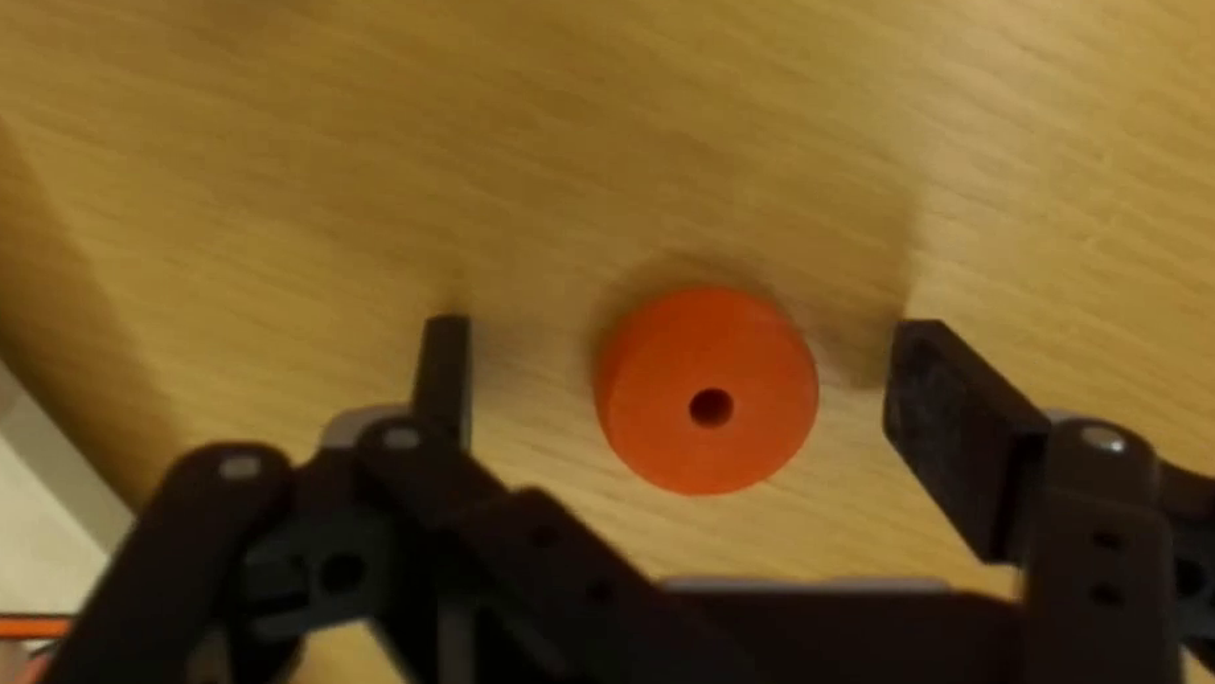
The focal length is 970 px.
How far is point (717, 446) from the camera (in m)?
0.168
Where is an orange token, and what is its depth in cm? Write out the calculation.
Location: (704, 376)
Edge pixels: (598, 412), (814, 369)
Apparent size = √((814 − 598)² + (412 − 369)²) = 220 px
Physical size ≈ 3.7 cm
Depth = focal length × physical size ÷ apparent size = 970 × 3.7 ÷ 220 = 16.3 cm
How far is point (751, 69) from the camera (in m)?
0.153
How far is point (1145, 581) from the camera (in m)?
0.088
